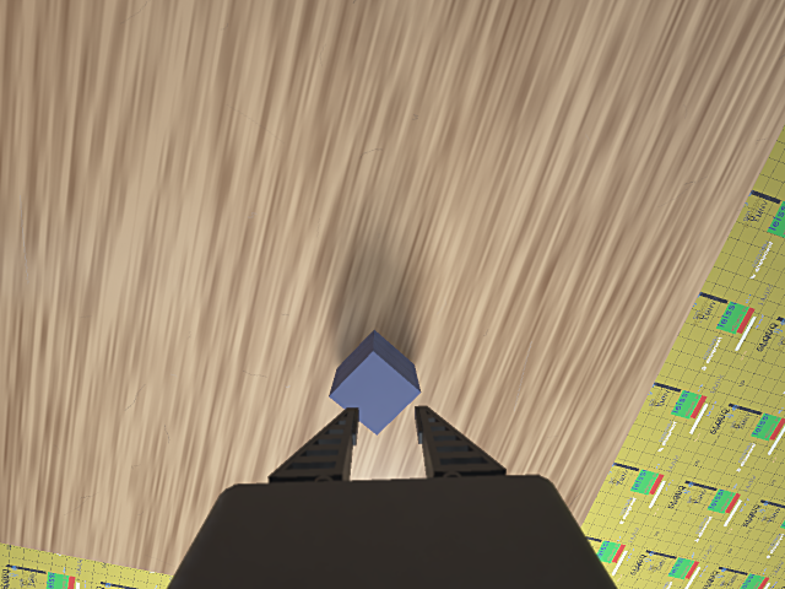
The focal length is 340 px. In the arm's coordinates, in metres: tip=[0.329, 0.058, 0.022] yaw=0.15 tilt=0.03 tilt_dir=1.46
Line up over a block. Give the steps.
Block: pixel (375, 382)
Where the gripper would land: (385, 364)
Offset right in the image ≈ -0.006 m
Offset up in the image ≈ -0.010 m
Image right, in the arm's axes = (cos(yaw), sin(yaw)) = (cos(0.15), sin(0.15)) = (0.989, 0.149)
Image up, in the arm's axes = (-sin(yaw), cos(yaw)) = (-0.149, 0.989)
Move = offset right * image right + offset up * image up = -0.006 * (0.989, 0.149) + (-0.010) * (-0.149, 0.989) = (-0.004, -0.011) m
New position = tip + move = (0.329, 0.058) + (-0.004, -0.011) = (0.325, 0.047) m
Length of the move = sqrt((-0.004)^2 + (-0.011)^2) = 0.012 m
Lined up before moving (within 0.02 m)? 0.012 < 0.02, so yes
